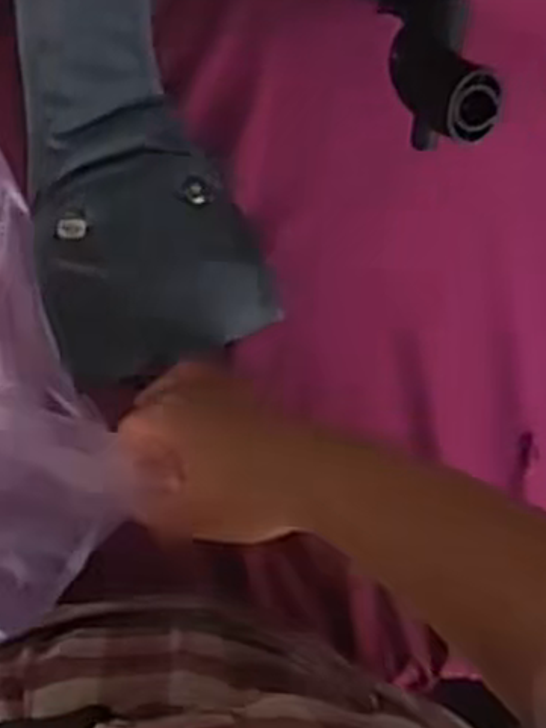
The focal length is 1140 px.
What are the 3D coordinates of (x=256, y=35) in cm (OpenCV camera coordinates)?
(-1.1, -20.0, 69.8)

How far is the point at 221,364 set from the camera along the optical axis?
681 mm

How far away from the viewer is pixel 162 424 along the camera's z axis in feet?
2.000

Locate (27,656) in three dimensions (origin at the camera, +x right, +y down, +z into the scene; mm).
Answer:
(-111, 133, 508)

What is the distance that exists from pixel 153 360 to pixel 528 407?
0.805ft

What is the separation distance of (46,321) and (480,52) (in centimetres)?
32.4

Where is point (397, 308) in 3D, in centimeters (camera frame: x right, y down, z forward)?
(7.7, -3.6, 73.8)

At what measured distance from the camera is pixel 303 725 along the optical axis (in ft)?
1.057

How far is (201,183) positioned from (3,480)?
8.28 inches

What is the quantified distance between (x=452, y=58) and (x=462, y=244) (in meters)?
0.147

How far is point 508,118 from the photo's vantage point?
747 mm

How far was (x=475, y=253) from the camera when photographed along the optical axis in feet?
2.448

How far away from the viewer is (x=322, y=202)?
0.726 m

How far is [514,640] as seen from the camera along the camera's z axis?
0.458m

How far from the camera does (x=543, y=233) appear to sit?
755mm

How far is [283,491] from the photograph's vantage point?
1.844ft

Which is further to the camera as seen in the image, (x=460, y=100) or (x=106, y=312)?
(x=106, y=312)

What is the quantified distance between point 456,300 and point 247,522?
251 mm

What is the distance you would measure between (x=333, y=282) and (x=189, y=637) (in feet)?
0.945
